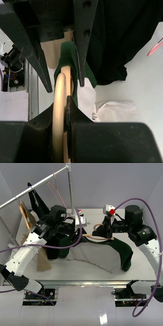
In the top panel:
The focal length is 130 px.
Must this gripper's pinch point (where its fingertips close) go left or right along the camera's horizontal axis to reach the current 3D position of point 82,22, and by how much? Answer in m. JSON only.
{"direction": "right", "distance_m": 0.019}

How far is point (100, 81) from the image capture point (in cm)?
56.3

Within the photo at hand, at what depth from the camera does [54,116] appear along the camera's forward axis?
8.6cm

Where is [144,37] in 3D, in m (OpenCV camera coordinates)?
(0.221, -0.156, 0.486)

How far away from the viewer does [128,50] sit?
496 mm

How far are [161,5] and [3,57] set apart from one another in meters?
0.566

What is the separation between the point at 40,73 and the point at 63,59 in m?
0.044

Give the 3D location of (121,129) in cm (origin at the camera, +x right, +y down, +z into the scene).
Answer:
(1.0, 1.2, 3.4)

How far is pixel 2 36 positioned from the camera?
434 millimetres

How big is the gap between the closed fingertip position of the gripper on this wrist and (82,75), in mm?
48

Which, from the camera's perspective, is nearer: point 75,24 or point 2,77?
point 75,24

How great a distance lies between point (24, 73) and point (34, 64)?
48.3 centimetres

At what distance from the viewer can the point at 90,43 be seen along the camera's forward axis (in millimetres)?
418

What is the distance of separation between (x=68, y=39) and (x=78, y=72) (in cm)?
31.8

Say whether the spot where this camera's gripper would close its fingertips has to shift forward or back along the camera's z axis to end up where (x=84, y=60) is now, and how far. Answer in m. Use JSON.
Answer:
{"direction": "forward", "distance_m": 0.023}

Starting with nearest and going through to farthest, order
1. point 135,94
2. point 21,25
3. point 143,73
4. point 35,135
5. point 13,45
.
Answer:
point 35,135
point 21,25
point 13,45
point 135,94
point 143,73

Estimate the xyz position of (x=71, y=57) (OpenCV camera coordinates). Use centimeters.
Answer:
(-1.6, -3.7, 20.4)

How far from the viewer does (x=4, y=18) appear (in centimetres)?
11.0

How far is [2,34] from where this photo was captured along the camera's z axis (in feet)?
1.418

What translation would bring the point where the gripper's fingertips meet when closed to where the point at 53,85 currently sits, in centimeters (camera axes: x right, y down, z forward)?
(-10.5, -0.2, 42.6)

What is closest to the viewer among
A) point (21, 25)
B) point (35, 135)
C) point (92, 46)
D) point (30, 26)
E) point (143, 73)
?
point (35, 135)

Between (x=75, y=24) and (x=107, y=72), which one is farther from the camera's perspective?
(x=107, y=72)

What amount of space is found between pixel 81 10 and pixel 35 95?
0.493m

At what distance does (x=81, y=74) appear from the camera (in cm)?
18.2

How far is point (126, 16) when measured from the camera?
43.4cm

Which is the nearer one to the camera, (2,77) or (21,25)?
(21,25)

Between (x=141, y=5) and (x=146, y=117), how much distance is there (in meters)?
0.386
